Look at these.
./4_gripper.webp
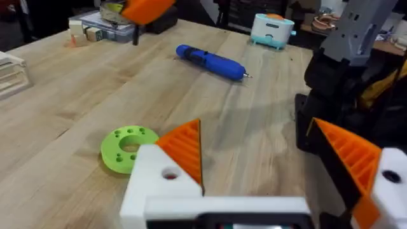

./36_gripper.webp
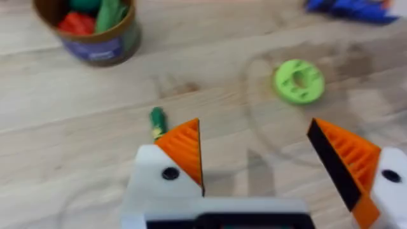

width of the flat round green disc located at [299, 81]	0.096 m
